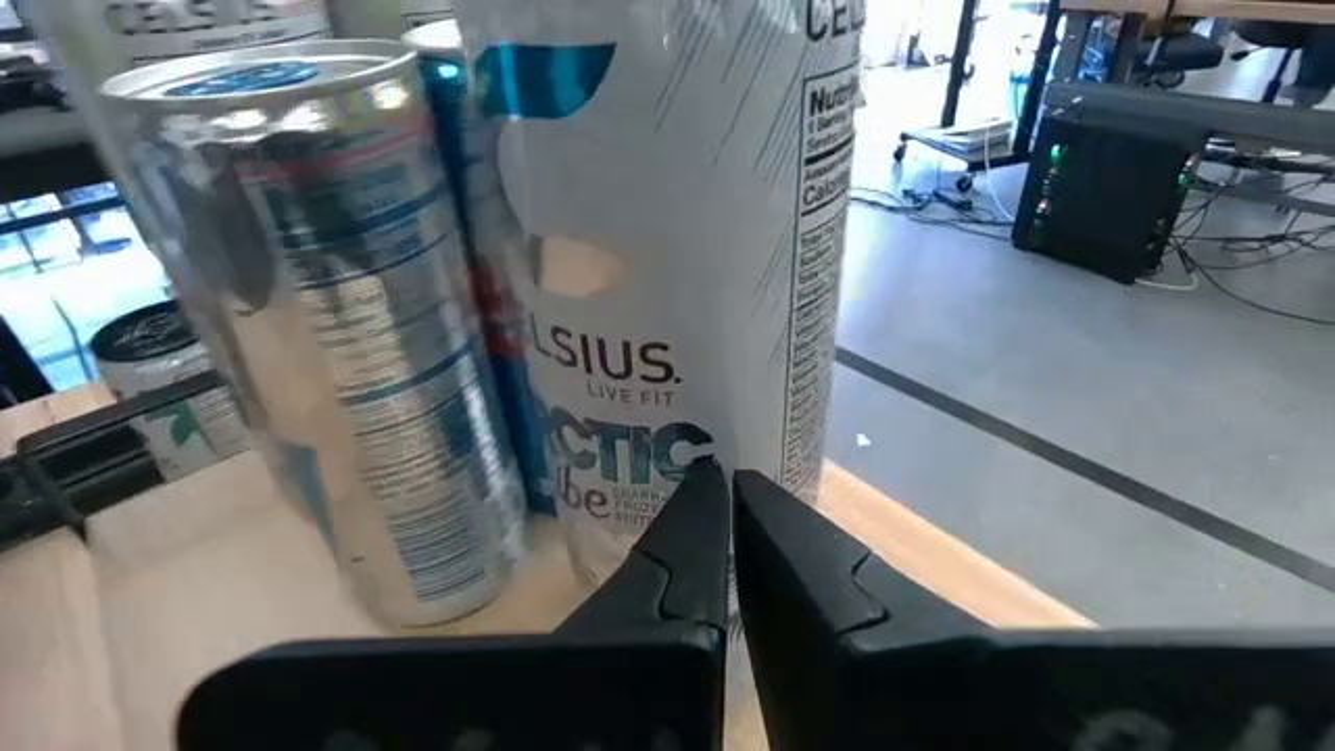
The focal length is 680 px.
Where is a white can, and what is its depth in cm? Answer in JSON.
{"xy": [670, 103], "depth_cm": 9.0}
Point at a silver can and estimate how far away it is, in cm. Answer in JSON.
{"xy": [284, 157], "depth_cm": 11.1}
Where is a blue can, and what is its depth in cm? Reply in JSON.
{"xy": [428, 38], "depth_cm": 14.3}
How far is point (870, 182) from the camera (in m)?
3.25
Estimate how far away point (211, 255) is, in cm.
11.7
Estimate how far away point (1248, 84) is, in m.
2.63
